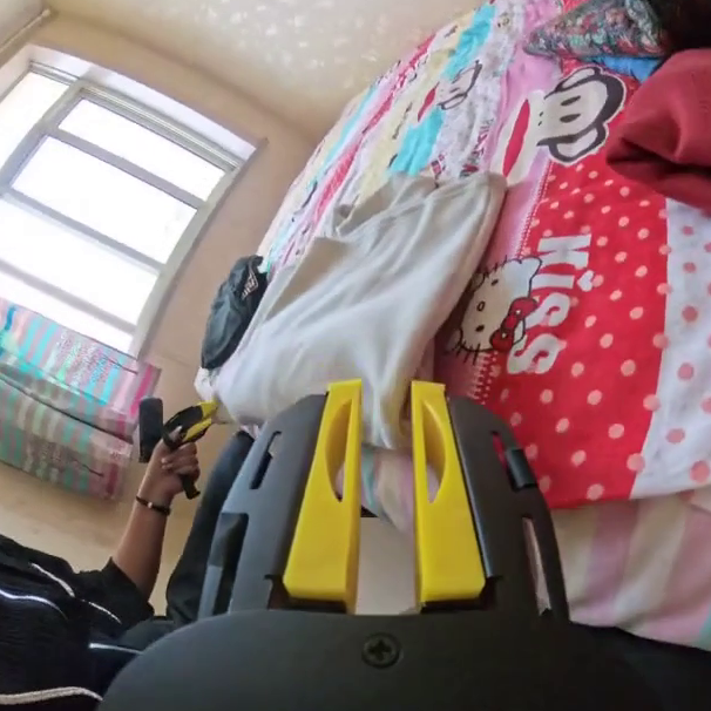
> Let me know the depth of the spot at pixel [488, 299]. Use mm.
236 mm
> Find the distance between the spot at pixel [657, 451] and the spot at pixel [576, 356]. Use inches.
3 in
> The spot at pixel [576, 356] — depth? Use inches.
6 in
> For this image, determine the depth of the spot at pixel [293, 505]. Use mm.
71 mm
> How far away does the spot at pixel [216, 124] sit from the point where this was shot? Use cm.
172 cm
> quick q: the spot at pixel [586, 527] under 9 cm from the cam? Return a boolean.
False
